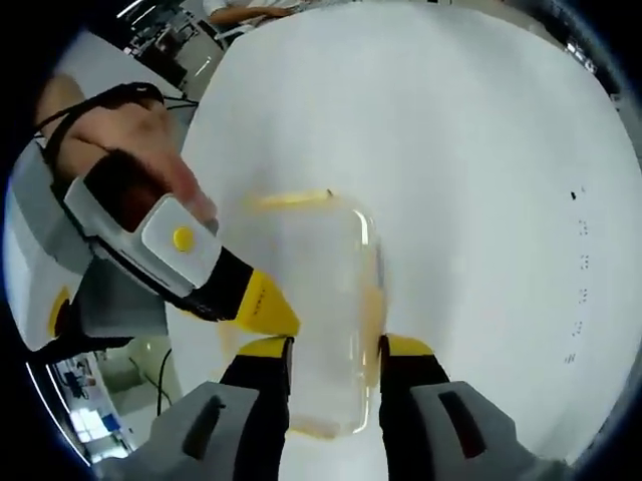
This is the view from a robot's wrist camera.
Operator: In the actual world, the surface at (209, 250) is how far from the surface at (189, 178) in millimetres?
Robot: It's about 30 mm.
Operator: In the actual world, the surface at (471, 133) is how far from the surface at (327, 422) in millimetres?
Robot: It's about 362 mm.
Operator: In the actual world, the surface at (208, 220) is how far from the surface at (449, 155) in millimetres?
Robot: It's about 211 mm.
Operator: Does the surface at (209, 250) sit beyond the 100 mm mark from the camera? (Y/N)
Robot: N.
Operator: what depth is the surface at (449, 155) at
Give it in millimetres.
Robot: About 174 mm from the camera.
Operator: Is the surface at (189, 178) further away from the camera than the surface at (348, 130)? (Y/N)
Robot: N.
